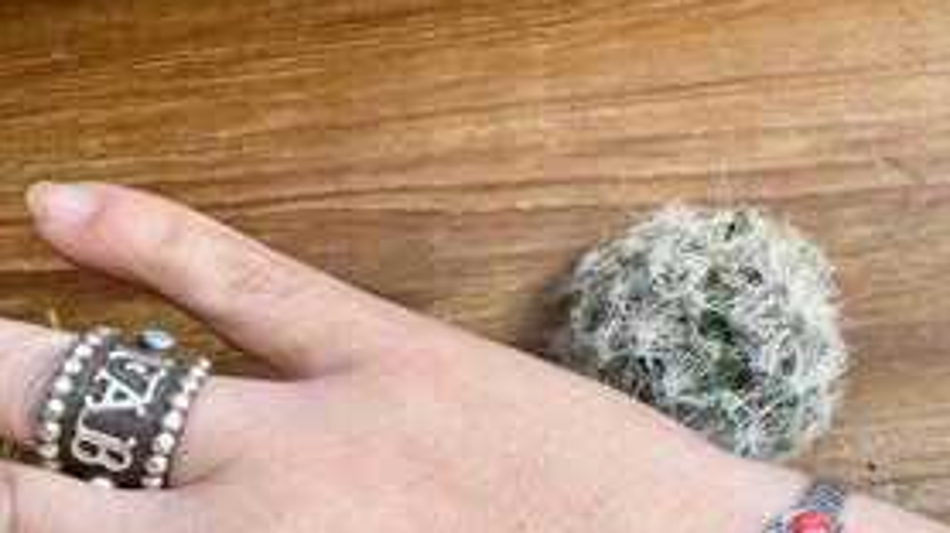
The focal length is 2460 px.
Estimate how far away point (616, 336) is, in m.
0.33
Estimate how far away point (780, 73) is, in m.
0.35
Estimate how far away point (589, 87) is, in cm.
35.1
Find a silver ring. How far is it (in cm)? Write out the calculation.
Pixel: (117, 408)
Edge pixels: (63, 473), (172, 336)
Apparent size = √((172 − 63)² + (473 − 336)²) = 175 px
Physical size ≈ 2.2 cm
Depth = focal length × physical size / apparent size = 2460 × 2.2 / 175 = 30.9 cm
